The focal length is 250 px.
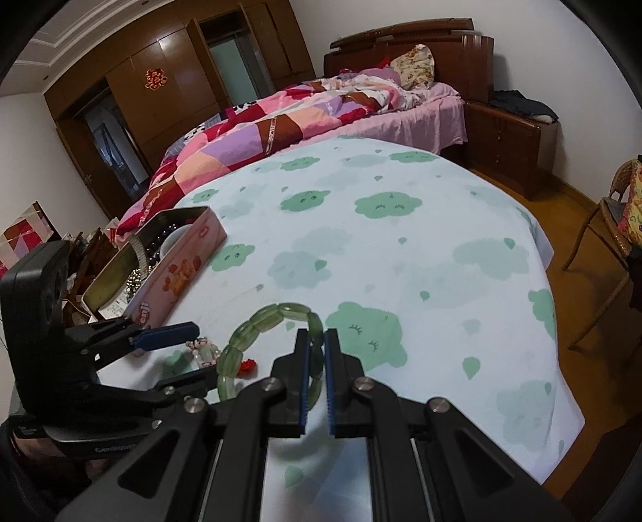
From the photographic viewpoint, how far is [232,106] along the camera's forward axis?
95.66 inches

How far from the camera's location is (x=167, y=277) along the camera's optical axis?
0.234 m

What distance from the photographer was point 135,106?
75.25 inches

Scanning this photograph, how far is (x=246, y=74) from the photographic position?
2839mm

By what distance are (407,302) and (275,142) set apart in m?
0.960

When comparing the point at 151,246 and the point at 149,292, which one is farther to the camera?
the point at 151,246

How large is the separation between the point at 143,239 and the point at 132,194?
4.346 meters

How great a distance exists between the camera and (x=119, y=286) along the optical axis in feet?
0.966

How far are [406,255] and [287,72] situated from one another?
3.592m

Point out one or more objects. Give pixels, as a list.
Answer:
- green bead bracelet (265,321)

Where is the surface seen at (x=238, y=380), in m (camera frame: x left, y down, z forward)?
(0.054, 0.077, 0.163)

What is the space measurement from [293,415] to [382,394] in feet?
0.098

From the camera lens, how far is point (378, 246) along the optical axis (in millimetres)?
210

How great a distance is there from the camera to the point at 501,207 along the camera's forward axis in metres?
0.187

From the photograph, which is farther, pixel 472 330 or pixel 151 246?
pixel 151 246

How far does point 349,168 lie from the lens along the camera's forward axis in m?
0.321

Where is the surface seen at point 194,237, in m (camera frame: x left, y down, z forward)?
(0.138, -0.042, 0.262)

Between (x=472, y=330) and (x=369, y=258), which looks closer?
(x=472, y=330)
